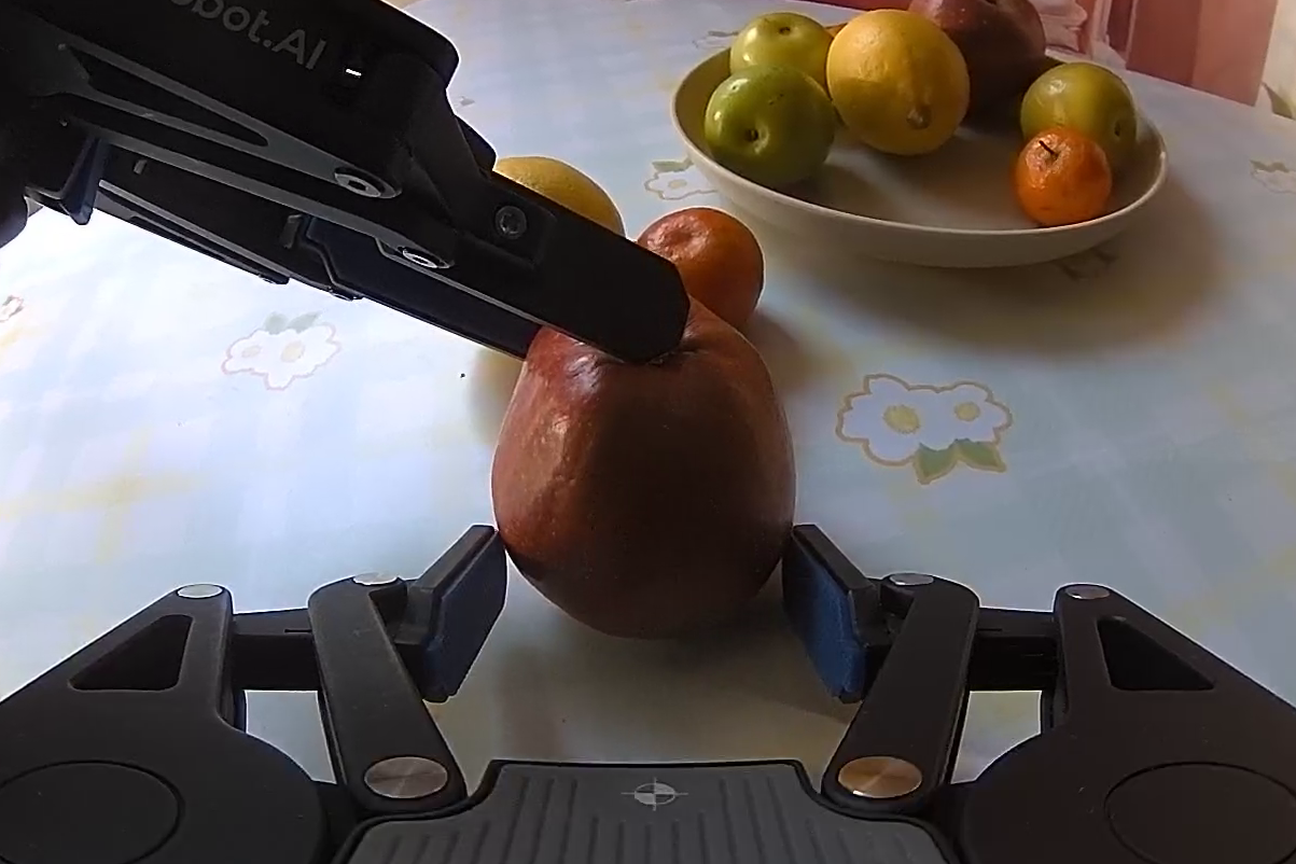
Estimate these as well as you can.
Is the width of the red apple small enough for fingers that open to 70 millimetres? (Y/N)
Y
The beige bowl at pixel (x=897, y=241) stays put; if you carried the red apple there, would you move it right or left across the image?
right
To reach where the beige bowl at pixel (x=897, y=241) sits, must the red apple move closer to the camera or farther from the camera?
farther
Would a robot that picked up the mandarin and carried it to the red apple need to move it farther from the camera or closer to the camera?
closer
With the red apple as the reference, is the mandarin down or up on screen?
up
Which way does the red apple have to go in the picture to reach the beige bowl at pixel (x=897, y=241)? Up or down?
up
